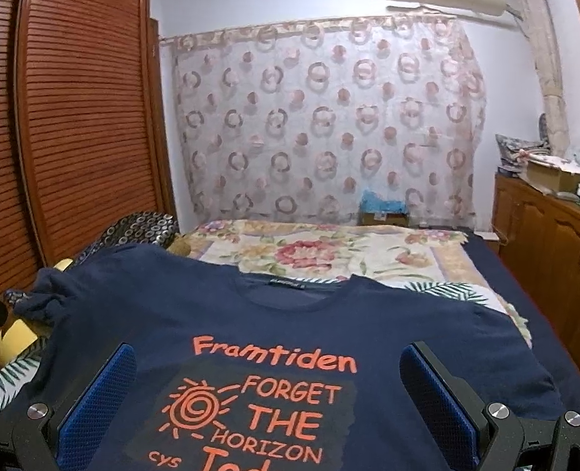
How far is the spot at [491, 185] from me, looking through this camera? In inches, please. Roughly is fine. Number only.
72
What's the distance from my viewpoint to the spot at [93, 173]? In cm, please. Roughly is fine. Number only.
96
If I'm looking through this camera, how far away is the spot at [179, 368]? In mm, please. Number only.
325
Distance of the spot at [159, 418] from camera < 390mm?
yes
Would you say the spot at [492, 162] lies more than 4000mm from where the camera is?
no
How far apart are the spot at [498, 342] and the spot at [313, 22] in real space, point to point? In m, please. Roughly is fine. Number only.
2.13
